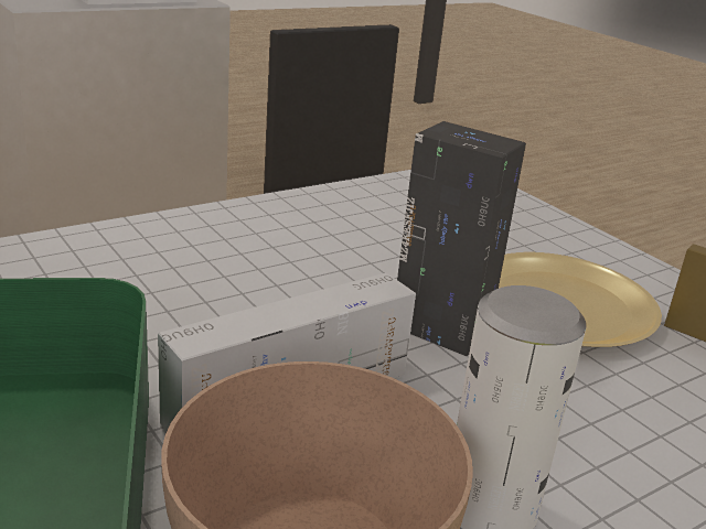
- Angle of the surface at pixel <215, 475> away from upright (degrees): 25
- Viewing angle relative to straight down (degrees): 63
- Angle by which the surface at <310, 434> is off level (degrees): 67
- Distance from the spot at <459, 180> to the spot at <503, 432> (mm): 206
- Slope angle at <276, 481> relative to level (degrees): 51
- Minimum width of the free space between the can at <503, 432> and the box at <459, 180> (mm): 132
